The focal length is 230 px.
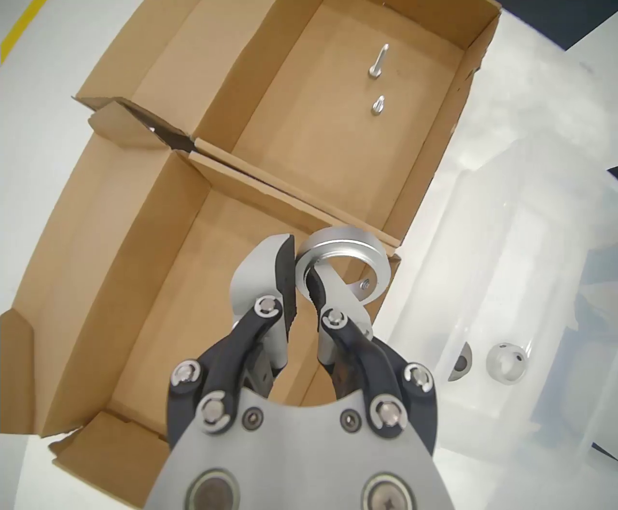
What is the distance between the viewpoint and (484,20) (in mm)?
240

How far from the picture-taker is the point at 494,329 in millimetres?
279

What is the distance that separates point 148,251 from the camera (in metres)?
0.228

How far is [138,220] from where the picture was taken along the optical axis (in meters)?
0.205

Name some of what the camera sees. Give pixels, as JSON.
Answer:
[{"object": "silver metal ring", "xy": [344, 262]}]

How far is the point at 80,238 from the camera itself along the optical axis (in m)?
0.266

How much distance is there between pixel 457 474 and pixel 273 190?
41.1 cm

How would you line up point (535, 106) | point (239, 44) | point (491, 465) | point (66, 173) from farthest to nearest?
point (66, 173), point (535, 106), point (491, 465), point (239, 44)

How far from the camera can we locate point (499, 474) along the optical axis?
27.1 cm

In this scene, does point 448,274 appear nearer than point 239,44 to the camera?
No

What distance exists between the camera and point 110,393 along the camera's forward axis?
0.814 feet

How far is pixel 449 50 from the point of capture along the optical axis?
0.943 ft

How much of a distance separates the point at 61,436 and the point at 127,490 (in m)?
0.092

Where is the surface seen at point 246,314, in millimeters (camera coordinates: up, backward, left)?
(-21, -85, 20)

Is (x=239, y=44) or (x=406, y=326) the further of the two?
(x=406, y=326)

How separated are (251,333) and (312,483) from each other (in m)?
0.043

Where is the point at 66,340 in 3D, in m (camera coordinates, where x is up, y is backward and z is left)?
(-0.077, -0.201, 0.219)

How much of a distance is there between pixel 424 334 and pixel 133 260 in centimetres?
32.8
